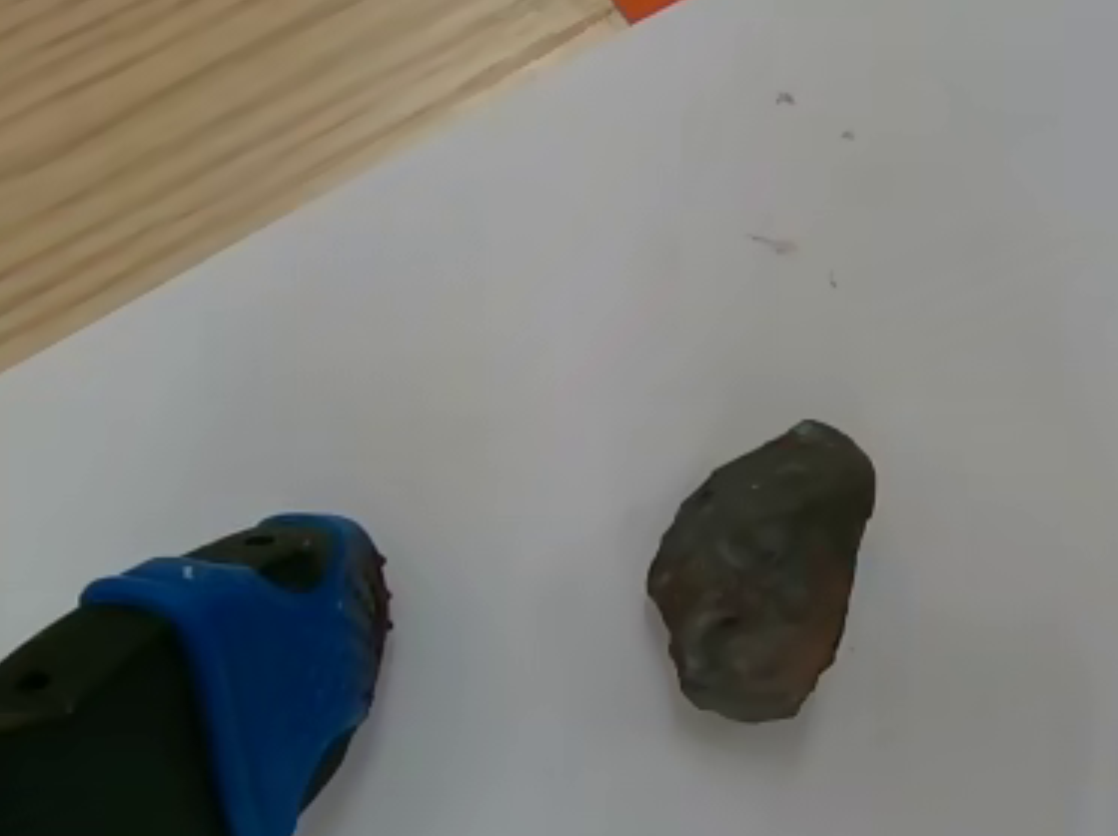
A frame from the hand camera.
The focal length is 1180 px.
the white sheet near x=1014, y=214 z distance from camera: 13.8 cm
the dark mineral z distance from camera: 10.7 cm
the dark mineral_width: 1.8 cm
length estimate for the dark mineral: 2.8 cm
distance from the dark mineral near x=756, y=576 to the white sheet: 6.2 cm
